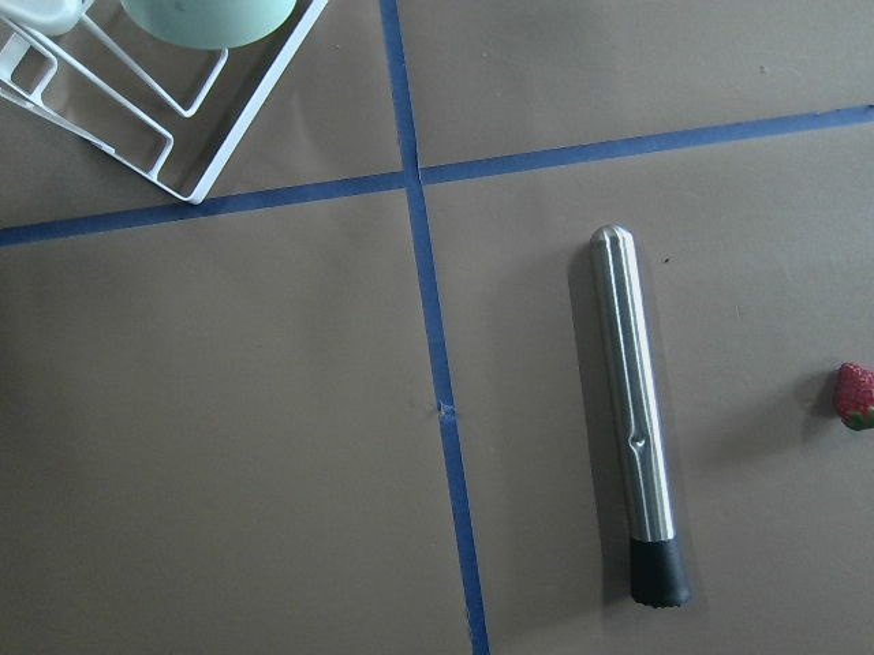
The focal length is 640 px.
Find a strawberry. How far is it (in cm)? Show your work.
Pixel: (854, 389)
Edges: (853, 363), (853, 429)
Apparent size = 429 - 363 = 66 px
Actual size ~ 3.6 cm
Depth = focal length * actual size / apparent size = 640 * 3.6 / 66 = 34.9 cm
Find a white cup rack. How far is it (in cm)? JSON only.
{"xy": [25, 81], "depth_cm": 35.3}
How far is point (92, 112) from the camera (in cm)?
35.4
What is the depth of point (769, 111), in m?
0.360
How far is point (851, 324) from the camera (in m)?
0.362
